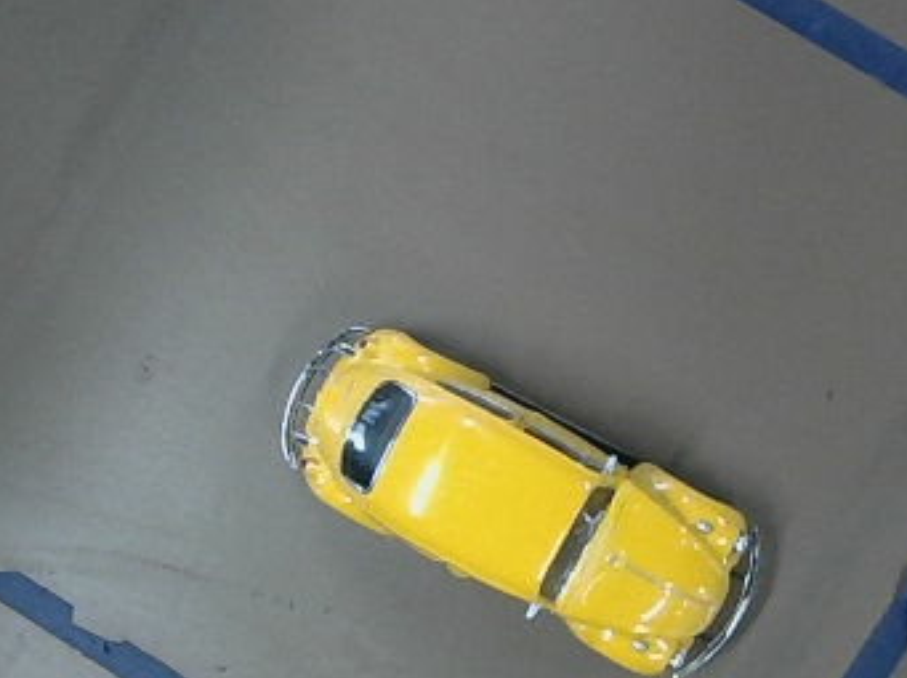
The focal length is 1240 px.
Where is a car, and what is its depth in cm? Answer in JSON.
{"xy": [522, 503], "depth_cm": 28.9}
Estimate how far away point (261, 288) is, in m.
0.329
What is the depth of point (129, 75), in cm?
32.6
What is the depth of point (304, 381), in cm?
32.9
